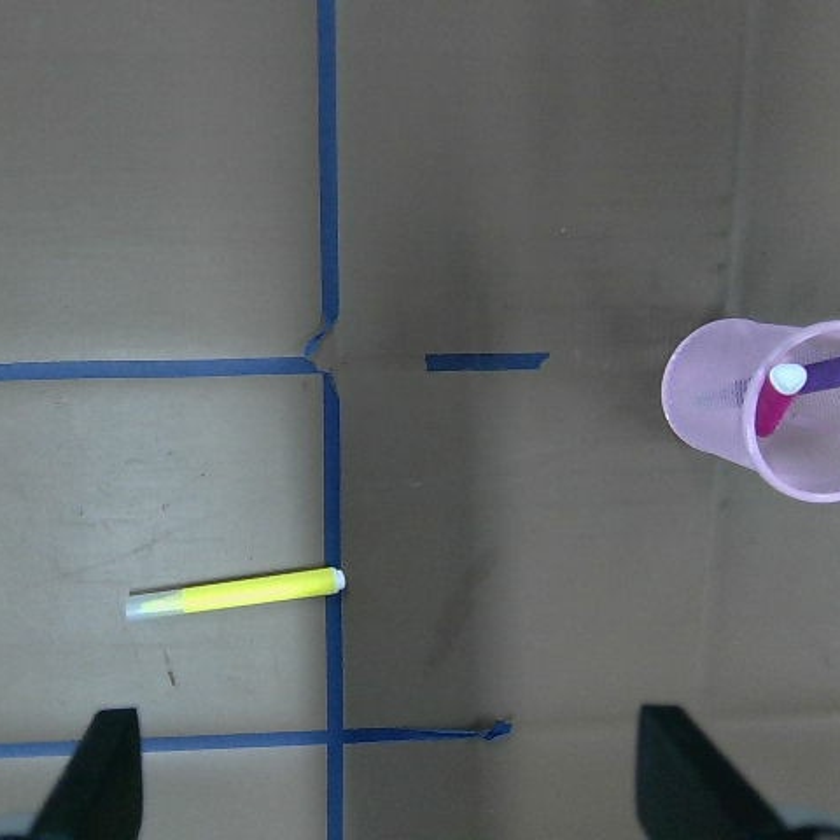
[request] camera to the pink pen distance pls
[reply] I'd estimate 370 millimetres.
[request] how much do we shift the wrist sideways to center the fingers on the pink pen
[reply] Best guess: 196 millimetres to the right.
